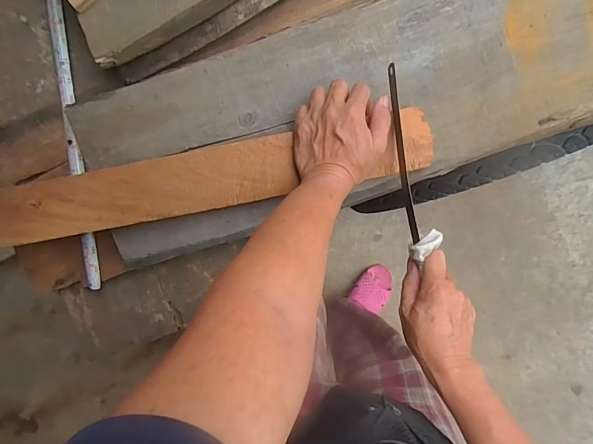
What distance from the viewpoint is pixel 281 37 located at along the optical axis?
1.475ft

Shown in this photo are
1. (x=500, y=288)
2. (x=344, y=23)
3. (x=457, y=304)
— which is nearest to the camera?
(x=457, y=304)

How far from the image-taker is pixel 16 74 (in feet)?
1.709

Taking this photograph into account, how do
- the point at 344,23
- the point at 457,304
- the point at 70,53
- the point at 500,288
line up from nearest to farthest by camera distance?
the point at 457,304
the point at 344,23
the point at 70,53
the point at 500,288

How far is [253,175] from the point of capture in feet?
1.456

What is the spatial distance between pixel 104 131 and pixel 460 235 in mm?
977

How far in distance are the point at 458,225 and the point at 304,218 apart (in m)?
0.943

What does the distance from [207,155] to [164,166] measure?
0.172 ft

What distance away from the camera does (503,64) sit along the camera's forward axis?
43.4cm

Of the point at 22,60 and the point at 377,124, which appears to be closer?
the point at 377,124

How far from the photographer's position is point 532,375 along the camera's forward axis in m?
1.134

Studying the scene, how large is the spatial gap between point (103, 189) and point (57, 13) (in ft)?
0.830

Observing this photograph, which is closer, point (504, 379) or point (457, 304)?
point (457, 304)

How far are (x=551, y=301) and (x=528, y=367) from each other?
211 mm

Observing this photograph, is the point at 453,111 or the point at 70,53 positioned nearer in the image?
the point at 453,111

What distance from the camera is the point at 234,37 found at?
48.0 cm

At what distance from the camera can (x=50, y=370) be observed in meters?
1.412

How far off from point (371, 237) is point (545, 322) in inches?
22.06

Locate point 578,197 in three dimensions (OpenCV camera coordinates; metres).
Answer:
(0.790, -0.068, 1.069)

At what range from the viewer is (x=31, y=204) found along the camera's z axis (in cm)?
45.7

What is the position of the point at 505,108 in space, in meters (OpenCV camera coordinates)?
(0.241, -0.130, 0.440)

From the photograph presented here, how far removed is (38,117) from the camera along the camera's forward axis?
51.5cm

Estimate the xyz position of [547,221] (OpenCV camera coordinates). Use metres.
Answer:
(0.713, -0.001, 1.085)
